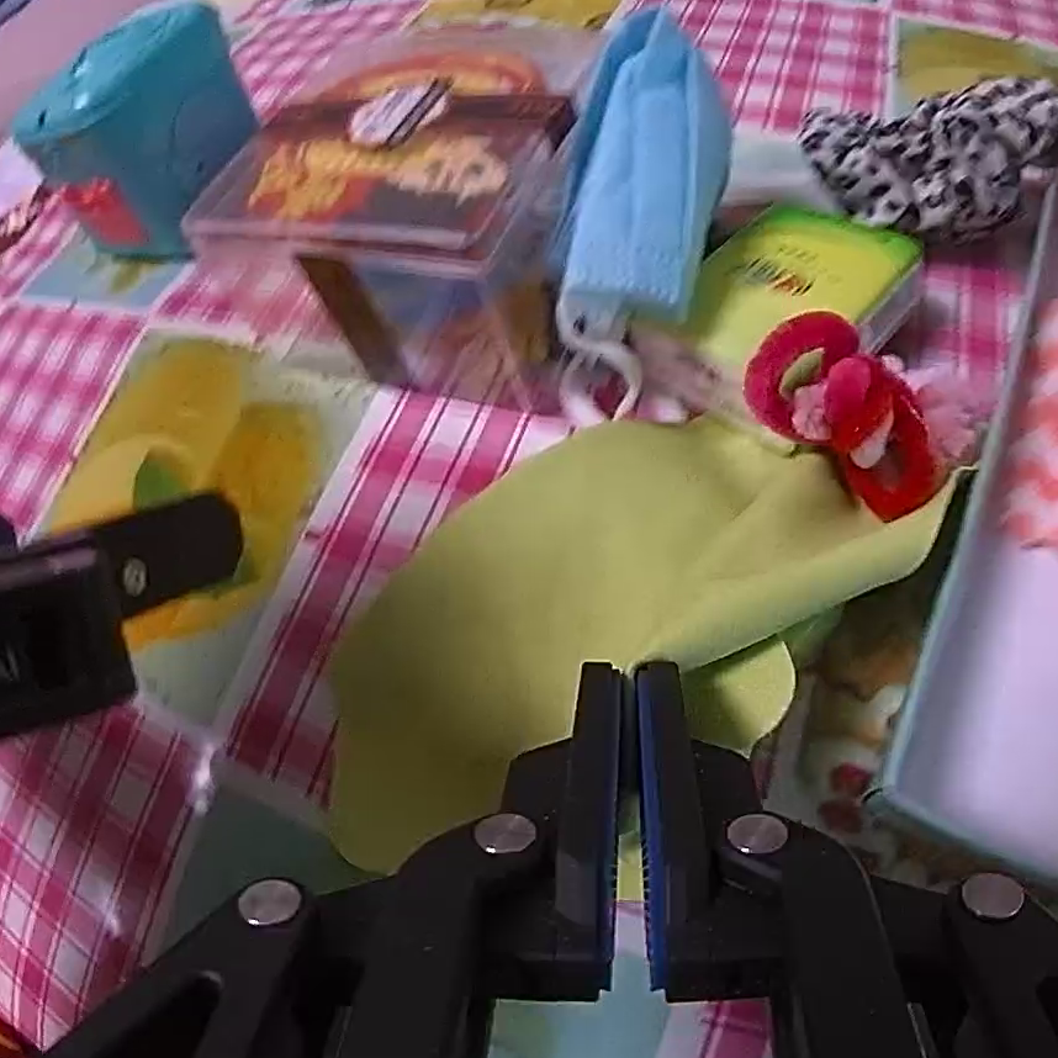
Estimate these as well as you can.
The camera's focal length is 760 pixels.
Question: From the camera's view, which of the two is not the leftmost: the blue face mask at pixel (643, 172) or the leopard-print scrunchie at pixel (936, 147)?
Answer: the leopard-print scrunchie

Question: Suppose you trimmed away the left half of the picture. Would most of the leopard-print scrunchie at pixel (936, 147) remain?
Answer: yes

Question: Should someone behind the camera, looking the same way, grab the green box at pixel (800, 281) with their left or right hand to avoid reaching across their body?
Answer: right

